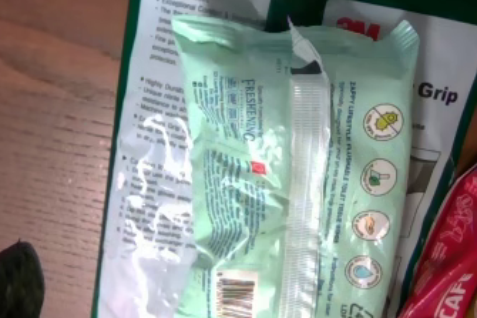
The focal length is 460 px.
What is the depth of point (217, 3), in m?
0.171
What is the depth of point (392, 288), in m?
0.188
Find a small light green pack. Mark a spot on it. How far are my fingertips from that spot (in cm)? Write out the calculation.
Where the fingertips would meet: at (264, 276), depth ≈ 9.5 cm
Small light green pack: at (299, 93), depth ≈ 14.5 cm
Ahead = object depth - fingertip depth = 14.5 - 9.5 = 5.0 cm
Right of the fingertips ≈ 1.1 cm
Down from the fingertips ≈ -3.9 cm
Total distance = sqrt(ahead^2 + right^2 + down^2) = sqrt(5.0^2 + 1.1^2 + (-3.9)^2) = 6.4 cm
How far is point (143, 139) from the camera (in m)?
0.186
